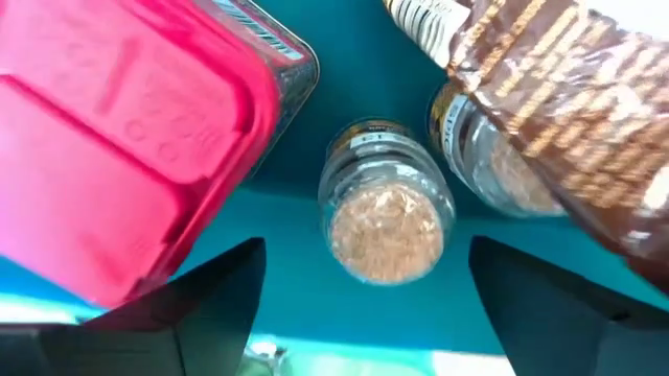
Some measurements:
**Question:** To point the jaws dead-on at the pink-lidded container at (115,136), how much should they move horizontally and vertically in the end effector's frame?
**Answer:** Adjust 4.8cm to the left and 4.5cm up.

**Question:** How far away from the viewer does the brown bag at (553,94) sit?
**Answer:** Close to 6.5cm.

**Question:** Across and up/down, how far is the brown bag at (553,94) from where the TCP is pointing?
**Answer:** Just 3.2cm to the right and 5.1cm up.

